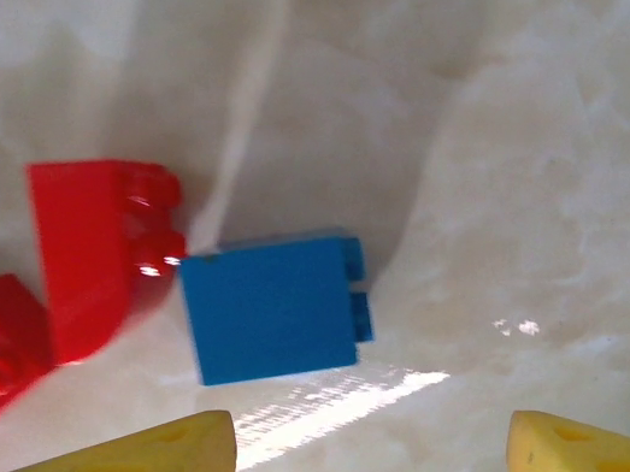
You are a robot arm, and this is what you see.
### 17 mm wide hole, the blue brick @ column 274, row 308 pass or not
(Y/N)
N

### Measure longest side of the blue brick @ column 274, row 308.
45 mm

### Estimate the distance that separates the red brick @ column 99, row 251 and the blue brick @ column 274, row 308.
42 mm

